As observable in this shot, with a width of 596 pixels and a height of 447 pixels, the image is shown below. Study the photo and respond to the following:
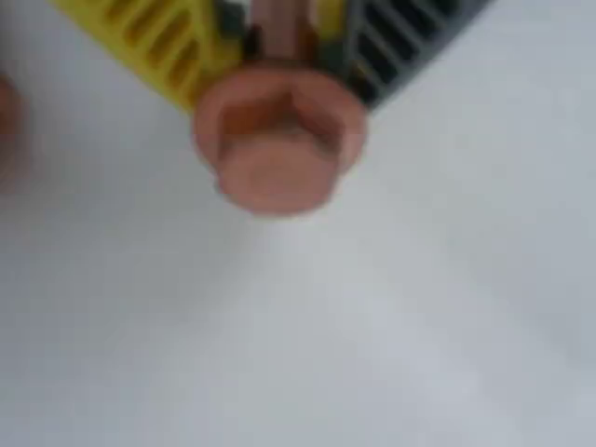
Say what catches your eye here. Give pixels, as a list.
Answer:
- bolt (278, 139)

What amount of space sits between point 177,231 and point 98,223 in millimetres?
30

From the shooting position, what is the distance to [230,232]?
0.168 metres

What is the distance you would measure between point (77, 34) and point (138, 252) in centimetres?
8.1

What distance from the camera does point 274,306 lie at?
0.179 m

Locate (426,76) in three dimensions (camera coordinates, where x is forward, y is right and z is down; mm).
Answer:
(151, 46, -53)

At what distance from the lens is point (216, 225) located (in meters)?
0.167

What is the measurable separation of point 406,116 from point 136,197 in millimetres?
107

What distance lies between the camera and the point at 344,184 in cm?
16.3

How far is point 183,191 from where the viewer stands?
0.532 feet

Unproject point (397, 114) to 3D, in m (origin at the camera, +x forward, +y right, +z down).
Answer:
(0.155, 0.037, -0.040)

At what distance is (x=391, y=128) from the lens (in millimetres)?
156

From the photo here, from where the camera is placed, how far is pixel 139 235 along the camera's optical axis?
167 millimetres

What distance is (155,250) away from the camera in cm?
17.0

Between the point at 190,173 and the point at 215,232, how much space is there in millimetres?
25
